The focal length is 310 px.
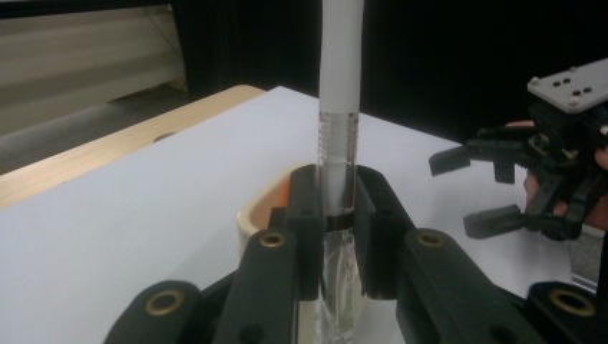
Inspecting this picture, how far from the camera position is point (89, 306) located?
0.239 m

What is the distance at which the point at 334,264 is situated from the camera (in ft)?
0.296

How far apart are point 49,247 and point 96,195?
0.235 feet

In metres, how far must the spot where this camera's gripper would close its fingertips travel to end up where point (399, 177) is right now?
0.316

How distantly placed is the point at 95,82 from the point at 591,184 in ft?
5.525

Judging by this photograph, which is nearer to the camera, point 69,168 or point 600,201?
point 600,201

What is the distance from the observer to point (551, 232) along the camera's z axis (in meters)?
0.228

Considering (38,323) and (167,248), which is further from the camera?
(167,248)

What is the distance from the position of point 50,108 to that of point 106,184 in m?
1.267

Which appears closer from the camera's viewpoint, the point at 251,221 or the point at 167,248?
the point at 251,221

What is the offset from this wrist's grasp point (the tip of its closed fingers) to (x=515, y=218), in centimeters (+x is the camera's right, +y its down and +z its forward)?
(15.2, 2.9, 12.3)

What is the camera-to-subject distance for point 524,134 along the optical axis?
0.294 metres

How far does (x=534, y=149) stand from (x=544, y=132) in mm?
18

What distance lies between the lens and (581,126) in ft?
0.748

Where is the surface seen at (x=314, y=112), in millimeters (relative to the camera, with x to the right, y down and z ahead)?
(21, -103, 543)

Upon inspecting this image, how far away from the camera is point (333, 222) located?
0.298 feet

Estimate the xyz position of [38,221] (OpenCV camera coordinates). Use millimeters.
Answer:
(-260, 49, 301)

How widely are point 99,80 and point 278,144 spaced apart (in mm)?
1355

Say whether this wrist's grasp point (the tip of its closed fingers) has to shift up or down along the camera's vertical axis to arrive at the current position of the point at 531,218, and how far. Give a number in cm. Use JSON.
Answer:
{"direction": "down", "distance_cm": 2.9}

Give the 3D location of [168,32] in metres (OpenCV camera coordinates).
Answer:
(-0.686, -0.711, 1.575)

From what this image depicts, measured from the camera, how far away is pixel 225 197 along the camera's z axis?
1.154 feet

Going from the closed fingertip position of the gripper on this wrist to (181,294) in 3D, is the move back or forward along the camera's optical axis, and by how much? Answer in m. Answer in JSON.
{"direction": "back", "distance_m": 0.055}

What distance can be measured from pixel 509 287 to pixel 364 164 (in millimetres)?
213

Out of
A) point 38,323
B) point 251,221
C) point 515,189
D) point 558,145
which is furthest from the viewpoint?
point 515,189

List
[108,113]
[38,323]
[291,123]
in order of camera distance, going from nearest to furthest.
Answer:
[38,323], [291,123], [108,113]

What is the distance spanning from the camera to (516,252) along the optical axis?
31.5 cm

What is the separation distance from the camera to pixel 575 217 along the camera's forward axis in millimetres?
217
